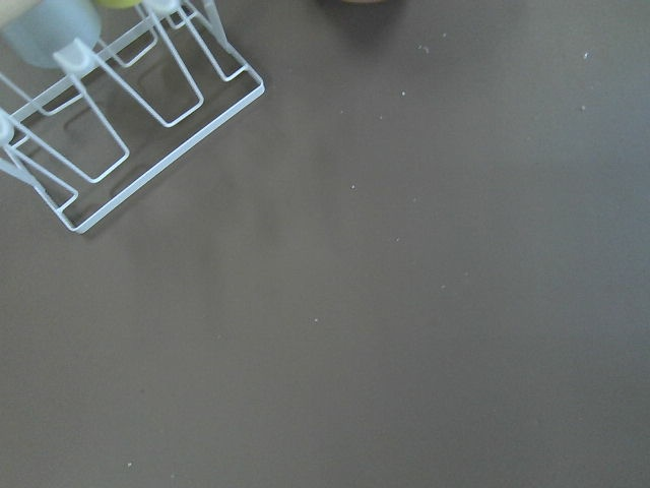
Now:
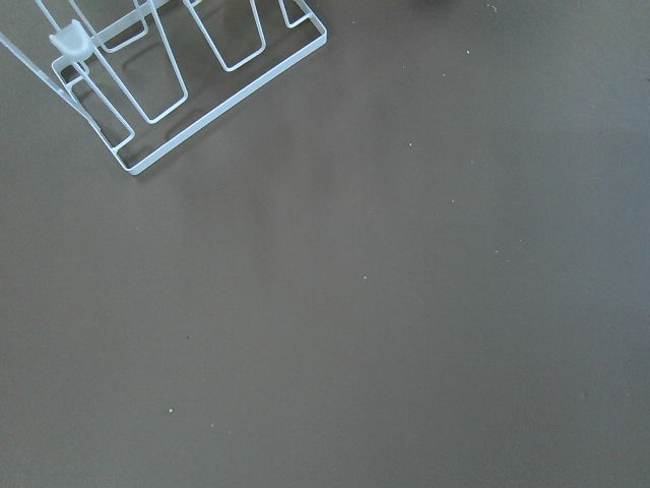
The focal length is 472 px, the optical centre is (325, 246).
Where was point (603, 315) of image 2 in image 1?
[550, 343]
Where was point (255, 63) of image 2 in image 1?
[195, 117]
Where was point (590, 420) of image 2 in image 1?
[543, 448]
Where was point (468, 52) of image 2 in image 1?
[404, 93]
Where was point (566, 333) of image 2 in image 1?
[514, 364]
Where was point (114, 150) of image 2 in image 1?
[59, 211]
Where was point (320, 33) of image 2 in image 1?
[257, 83]
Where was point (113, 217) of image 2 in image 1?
[61, 277]
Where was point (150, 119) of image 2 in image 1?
[93, 178]
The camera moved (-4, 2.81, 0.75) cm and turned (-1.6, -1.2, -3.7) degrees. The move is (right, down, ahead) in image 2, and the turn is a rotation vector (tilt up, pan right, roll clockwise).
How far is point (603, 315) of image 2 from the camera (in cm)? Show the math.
Same point in image 1: (550, 343)
Lens distortion: small
Without the rotation = (550, 343) rotated by (1.6, 1.2, 3.7) degrees = (555, 345)
Parallax in x = 555 - 603 = -48 px
Pixels from centre = 555 - 325 = 230 px
Depth = (focal length × move right - pixels from centre × move ahead) / parallax = (472 × (-4) - 230 × 0.75) / (-48) = (-1888 - 172.5) / (-48) = -2060.5 / (-48) = 42.9 cm
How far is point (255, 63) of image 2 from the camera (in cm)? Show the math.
Same point in image 1: (195, 117)
Lens distortion: small
Without the rotation = (195, 117) rotated by (1.6, 1.2, 3.7) degrees = (214, 96)
Parallax in x = 214 - 255 = -41 px
Pixels from centre = 214 - 325 = -111 px
Depth = (focal length × move right - pixels from centre × move ahead) / parallax = (472 × (-4) - (-111) × 0.75) / (-41) = (-1888 - (-83.25)) / (-41) = -1804.75 / (-41) = 44.0 cm
